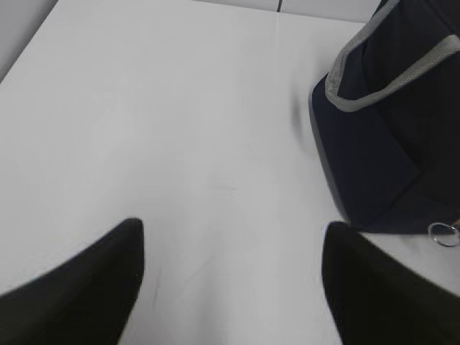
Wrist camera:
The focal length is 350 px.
Operator: fingertips to the lunch bag located at (388, 144) under 400mm? Return a boolean.
Robot: true
